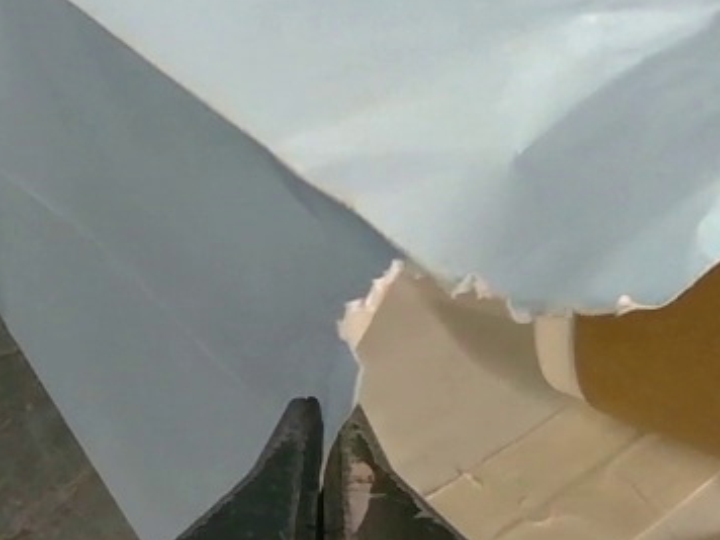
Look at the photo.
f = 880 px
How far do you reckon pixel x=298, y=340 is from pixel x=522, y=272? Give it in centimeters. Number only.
4
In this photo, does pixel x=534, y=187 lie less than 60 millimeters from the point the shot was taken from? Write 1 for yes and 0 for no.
0
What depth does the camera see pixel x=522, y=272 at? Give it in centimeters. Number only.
11
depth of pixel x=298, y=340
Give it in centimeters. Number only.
13
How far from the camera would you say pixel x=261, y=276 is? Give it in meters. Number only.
0.14
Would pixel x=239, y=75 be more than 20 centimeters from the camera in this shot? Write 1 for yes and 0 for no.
0
